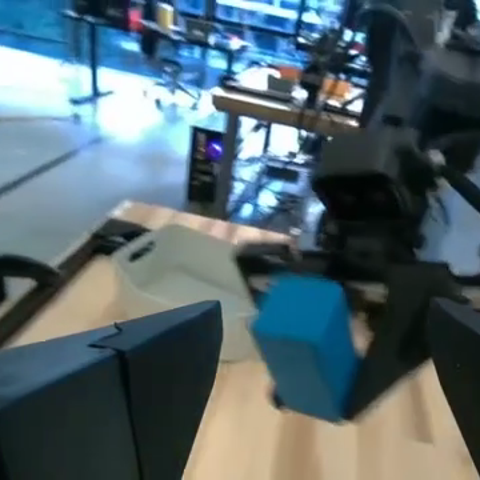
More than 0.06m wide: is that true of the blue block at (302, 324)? no
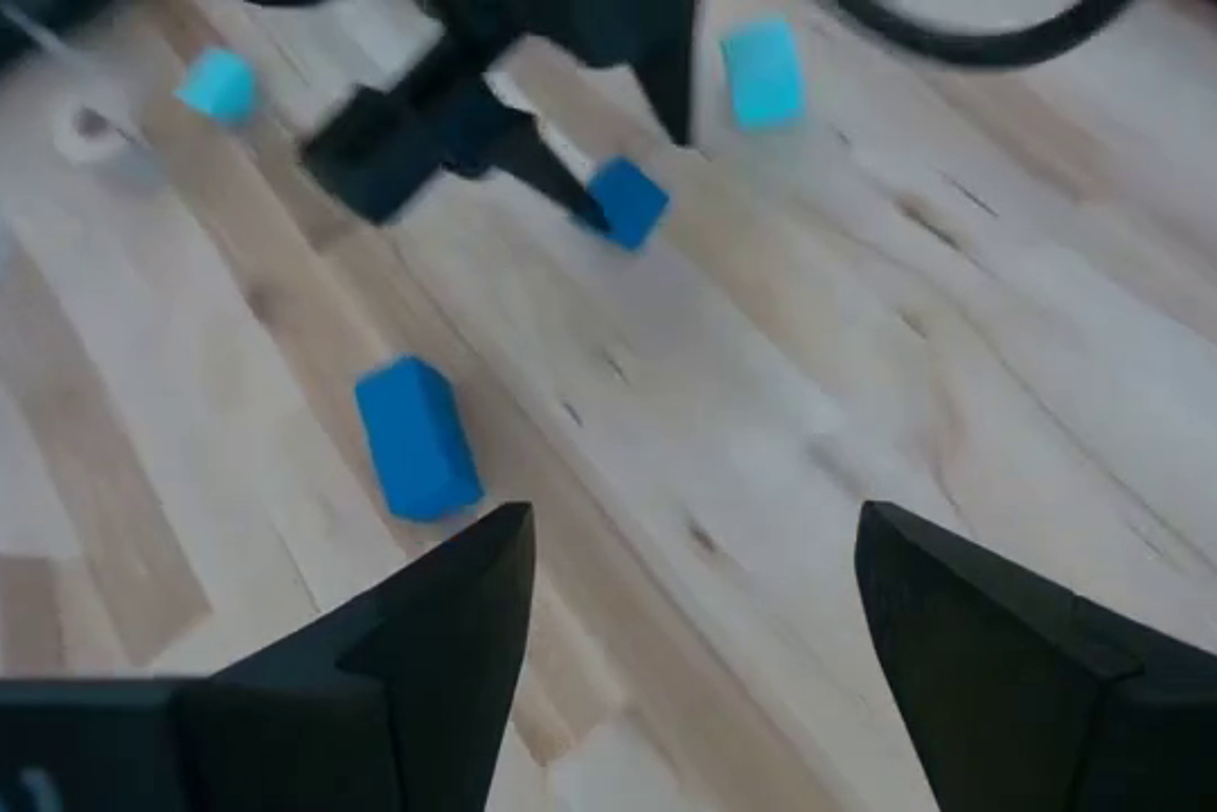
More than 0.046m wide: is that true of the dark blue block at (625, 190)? no
